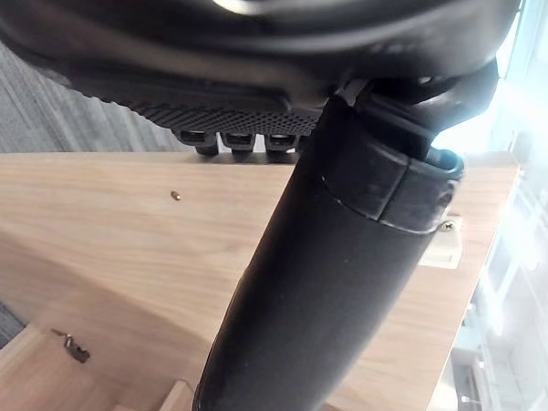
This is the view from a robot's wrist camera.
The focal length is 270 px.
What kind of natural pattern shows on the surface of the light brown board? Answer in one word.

Grain

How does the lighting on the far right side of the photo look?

Very bright and overexposed

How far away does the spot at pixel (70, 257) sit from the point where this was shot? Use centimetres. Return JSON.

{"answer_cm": 31.1}

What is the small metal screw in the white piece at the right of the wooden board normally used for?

It is used to fasten one part firmly to another.

